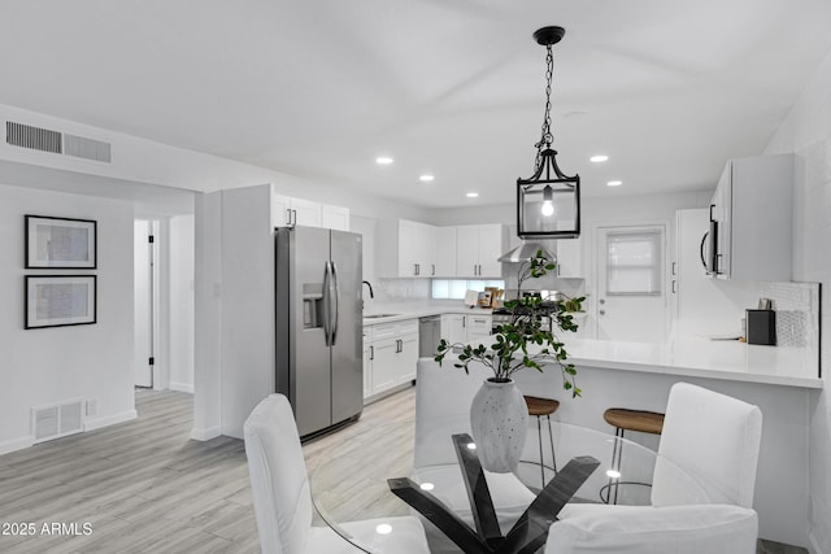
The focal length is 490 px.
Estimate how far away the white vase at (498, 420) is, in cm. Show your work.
Edge pixels: (498, 379), (498, 473)
Real size: about 31.6 cm
Apparent size = 473 - 379 = 94 px
Depth = focal length * real size / apparent size = 490 * 31.6 / 94 = 164.7 cm
